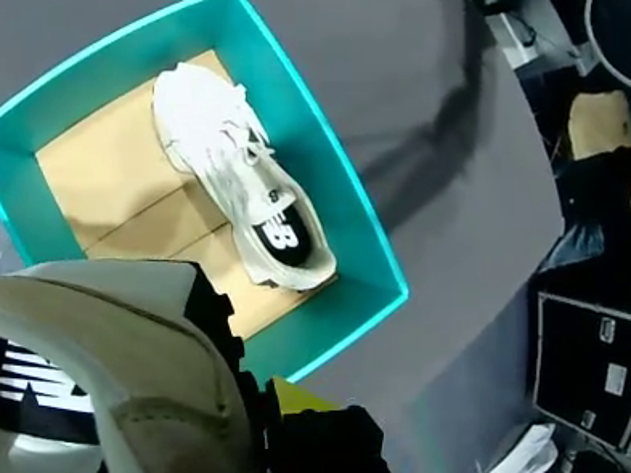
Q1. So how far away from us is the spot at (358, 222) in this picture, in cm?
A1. Approximately 34.7 cm.

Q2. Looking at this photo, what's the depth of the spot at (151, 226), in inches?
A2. Approximately 14.6 in.

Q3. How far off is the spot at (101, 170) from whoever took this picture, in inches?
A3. Approximately 13.4 in.

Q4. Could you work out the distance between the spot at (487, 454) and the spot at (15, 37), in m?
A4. Approximately 3.136 m.

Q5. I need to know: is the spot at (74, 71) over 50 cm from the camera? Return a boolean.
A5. False

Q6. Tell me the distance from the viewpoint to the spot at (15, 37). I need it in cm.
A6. Approximately 27.2 cm.

